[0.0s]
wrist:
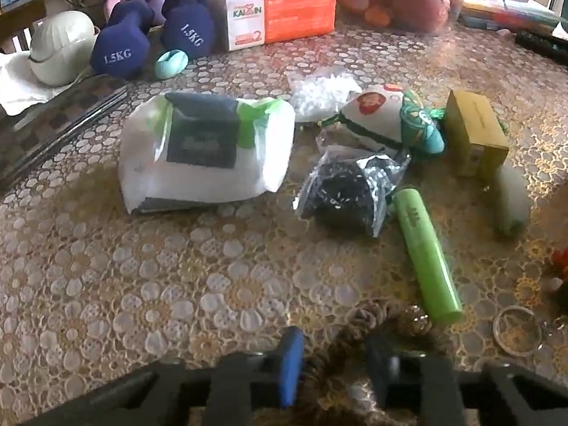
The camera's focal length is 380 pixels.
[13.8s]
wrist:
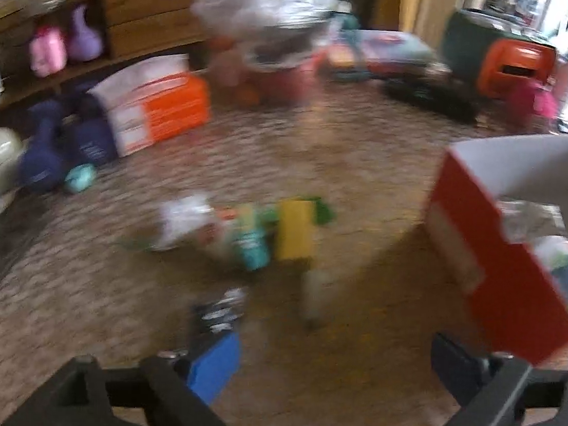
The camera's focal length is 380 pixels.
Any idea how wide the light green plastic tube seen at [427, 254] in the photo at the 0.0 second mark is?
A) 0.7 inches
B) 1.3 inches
A
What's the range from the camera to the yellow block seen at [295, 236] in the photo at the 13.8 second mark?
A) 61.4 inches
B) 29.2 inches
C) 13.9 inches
C
